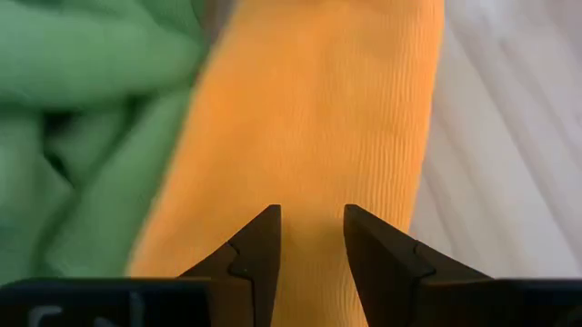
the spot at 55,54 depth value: 105 mm
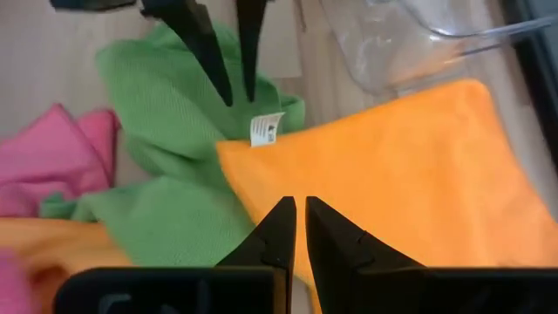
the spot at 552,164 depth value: 291 mm
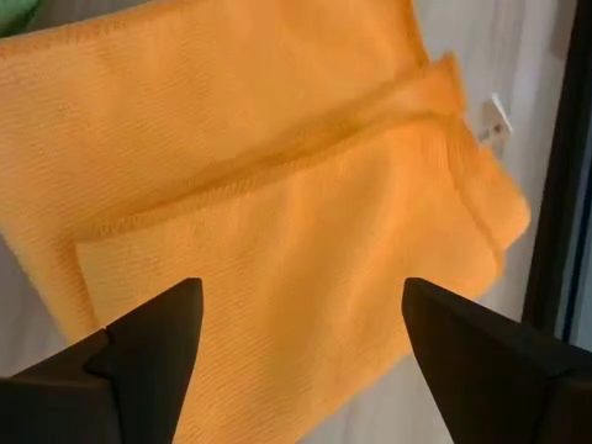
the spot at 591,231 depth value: 240 mm
